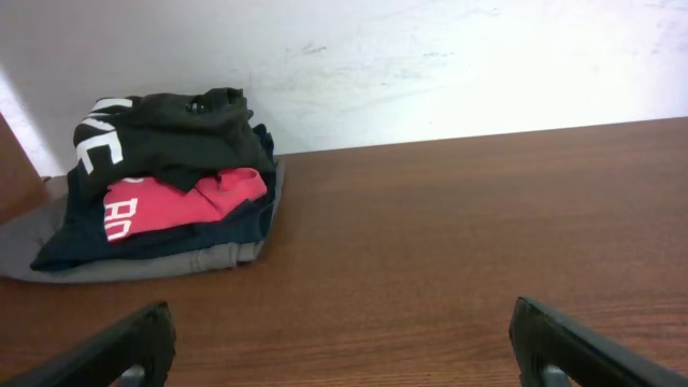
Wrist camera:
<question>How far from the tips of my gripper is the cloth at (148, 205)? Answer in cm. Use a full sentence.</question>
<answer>From the fingertips, the distance to the cloth at (148, 205) comes to 33.2 cm.</answer>
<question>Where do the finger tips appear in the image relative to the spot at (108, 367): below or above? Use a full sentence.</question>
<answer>The finger tips appear above the spot at (108, 367) in the image.</answer>
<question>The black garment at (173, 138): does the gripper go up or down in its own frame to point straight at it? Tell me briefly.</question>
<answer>Move the gripper down.</answer>
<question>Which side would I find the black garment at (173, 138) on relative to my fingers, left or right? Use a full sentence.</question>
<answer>Aligning the TCP with the black garment at (173, 138) requires a shift to the left.</answer>
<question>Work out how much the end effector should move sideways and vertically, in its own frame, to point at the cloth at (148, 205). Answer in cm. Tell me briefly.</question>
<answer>Go 20.2 cm left and 9.6 cm down.</answer>
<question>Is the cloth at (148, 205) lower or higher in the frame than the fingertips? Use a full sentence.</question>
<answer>In the frame, the cloth at (148, 205) appears higher than the fingertips.</answer>
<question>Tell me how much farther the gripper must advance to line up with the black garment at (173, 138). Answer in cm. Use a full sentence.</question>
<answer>Projected onto the approach axis, the distance from the fingertips to the black garment at (173, 138) comes to 29.6 cm.</answer>
